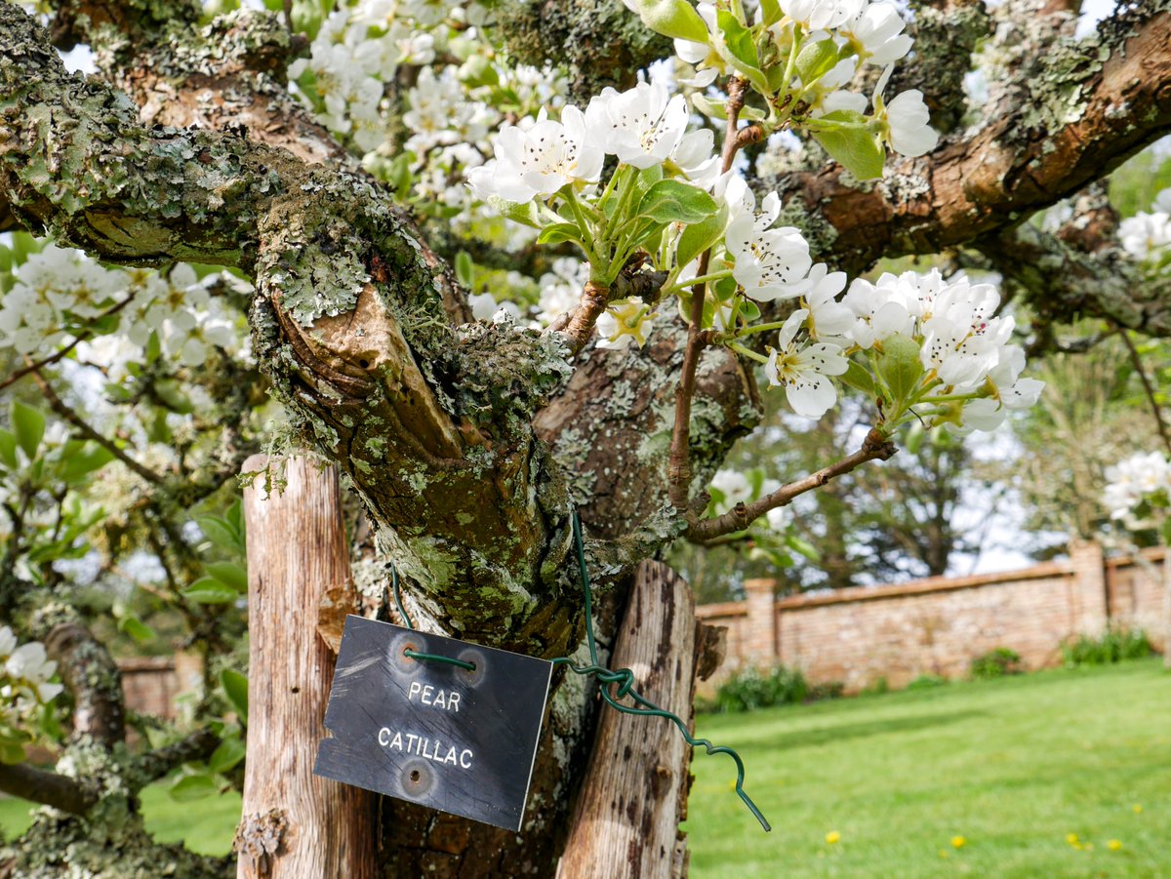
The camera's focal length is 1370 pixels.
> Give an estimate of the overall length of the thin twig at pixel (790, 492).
9.1 cm
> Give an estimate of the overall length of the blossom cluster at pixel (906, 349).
10.4 cm
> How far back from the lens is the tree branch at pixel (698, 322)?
54.8 cm
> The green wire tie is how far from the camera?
59.5 cm
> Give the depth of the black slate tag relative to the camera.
57.4 cm
